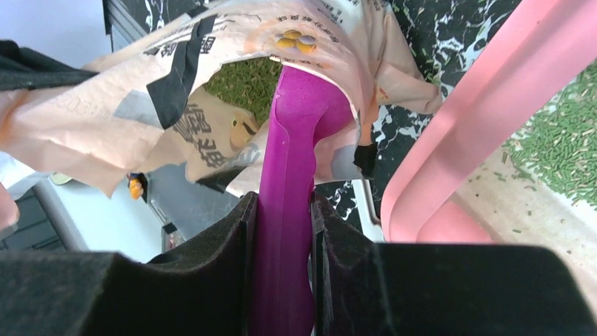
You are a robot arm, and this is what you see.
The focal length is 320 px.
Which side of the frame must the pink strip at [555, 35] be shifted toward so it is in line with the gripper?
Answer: left
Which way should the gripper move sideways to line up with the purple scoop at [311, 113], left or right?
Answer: right
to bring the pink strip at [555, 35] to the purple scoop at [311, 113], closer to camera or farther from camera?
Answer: farther
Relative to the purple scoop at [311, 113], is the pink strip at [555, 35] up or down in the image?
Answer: up
